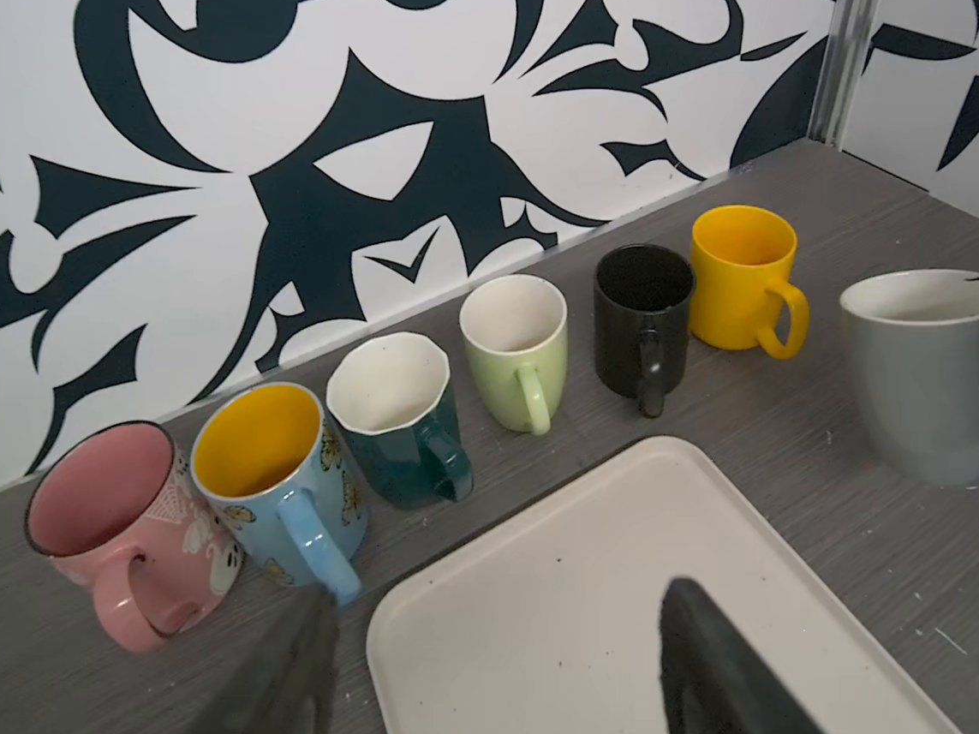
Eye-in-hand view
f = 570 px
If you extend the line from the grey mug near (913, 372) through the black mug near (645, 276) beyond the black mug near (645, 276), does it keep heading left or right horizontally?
left
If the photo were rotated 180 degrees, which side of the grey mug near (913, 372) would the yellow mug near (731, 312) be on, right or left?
right
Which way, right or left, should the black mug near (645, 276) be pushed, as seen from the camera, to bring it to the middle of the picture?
left
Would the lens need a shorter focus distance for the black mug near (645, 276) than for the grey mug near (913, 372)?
no
